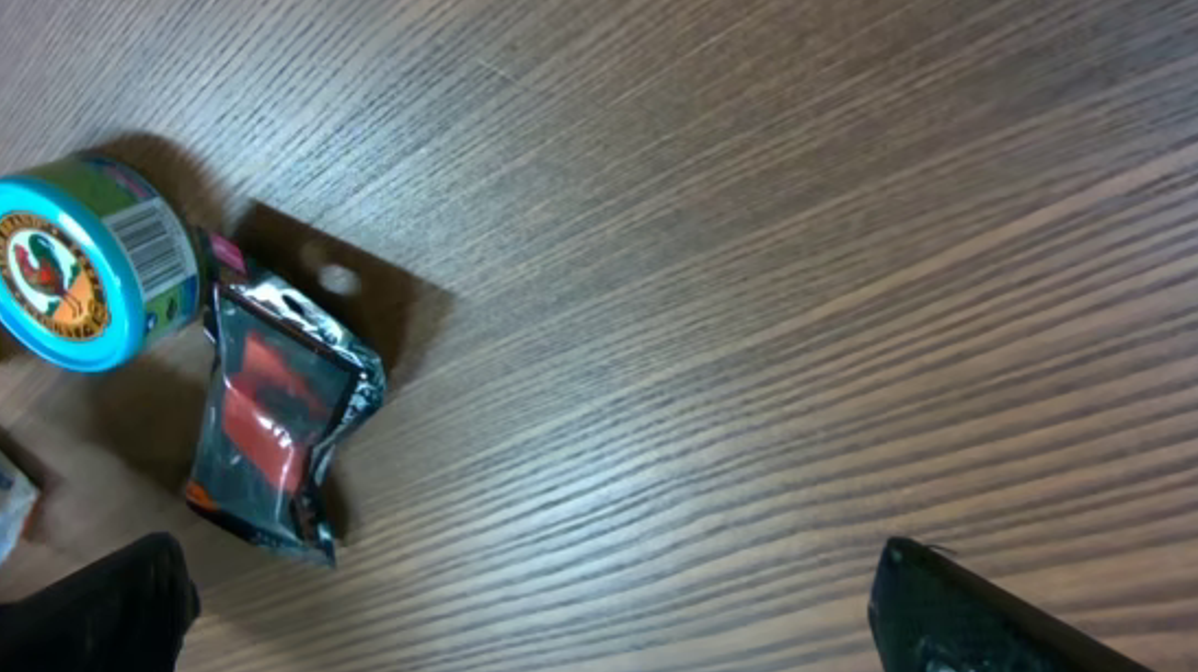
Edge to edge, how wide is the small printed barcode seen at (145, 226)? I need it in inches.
0.7 inches

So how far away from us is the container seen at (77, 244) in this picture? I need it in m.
0.226 metres

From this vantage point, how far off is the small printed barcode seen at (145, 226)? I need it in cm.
23.6 centimetres

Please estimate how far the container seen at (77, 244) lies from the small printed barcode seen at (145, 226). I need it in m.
0.021 metres

